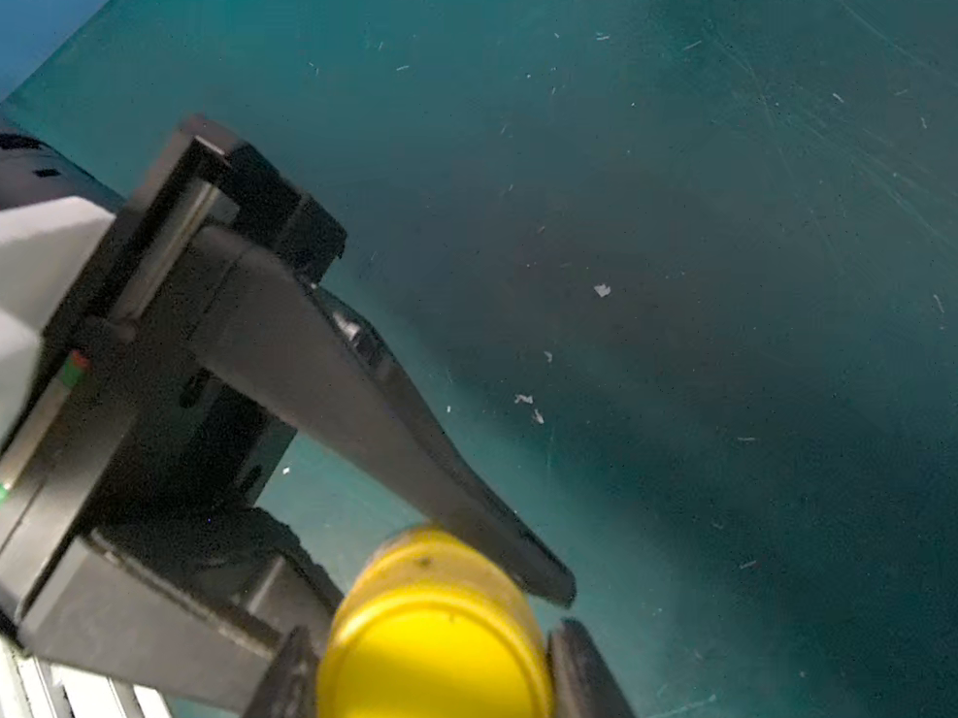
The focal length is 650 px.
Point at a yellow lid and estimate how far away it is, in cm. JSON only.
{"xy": [436, 710], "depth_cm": 8.3}
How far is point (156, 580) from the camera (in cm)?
11.5
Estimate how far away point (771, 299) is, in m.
0.281
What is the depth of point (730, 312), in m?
0.284
